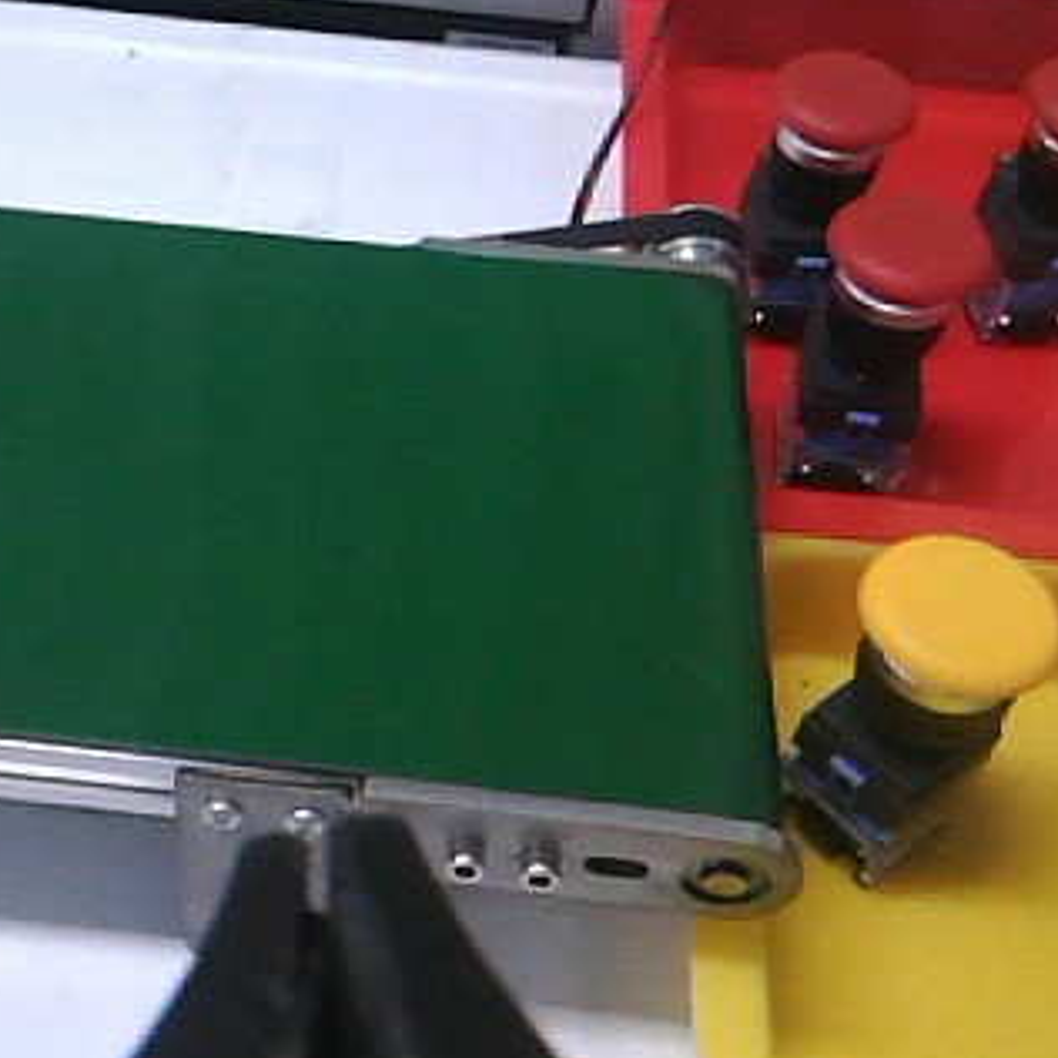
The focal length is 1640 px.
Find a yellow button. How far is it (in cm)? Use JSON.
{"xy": [959, 614], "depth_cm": 31.5}
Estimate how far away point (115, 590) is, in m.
0.325
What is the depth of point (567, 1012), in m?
0.346
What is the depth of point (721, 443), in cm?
35.4
